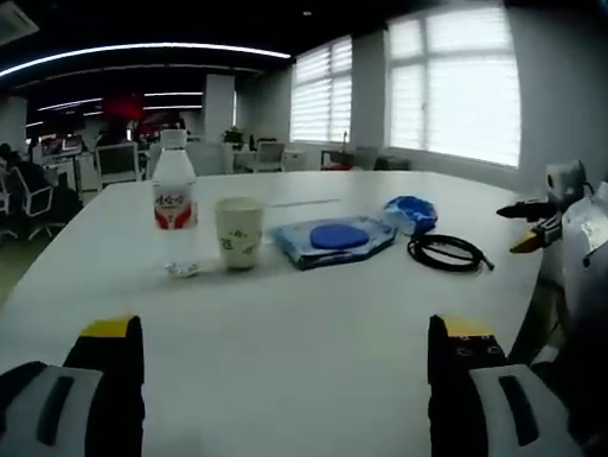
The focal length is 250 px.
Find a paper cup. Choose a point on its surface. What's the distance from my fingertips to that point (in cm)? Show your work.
Where the fingertips would meet: at (287, 297), depth: about 12.4 cm
Paper cup: at (238, 232), depth: about 29.5 cm
Ahead = object depth - fingertip depth = 29.5 - 12.4 = 17.1 cm
Right of the fingertips: about -6.2 cm
Down from the fingertips: about -1.3 cm
Straight-line distance = sqrt(ahead^2 + right^2 + down^2) = sqrt(17.1^2 + (-6.2)^2 + (-1.3)^2) = 18.2 cm
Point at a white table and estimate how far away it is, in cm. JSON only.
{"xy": [307, 353], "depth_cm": 18.5}
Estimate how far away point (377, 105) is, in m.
3.029
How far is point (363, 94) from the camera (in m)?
3.221
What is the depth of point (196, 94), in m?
5.357
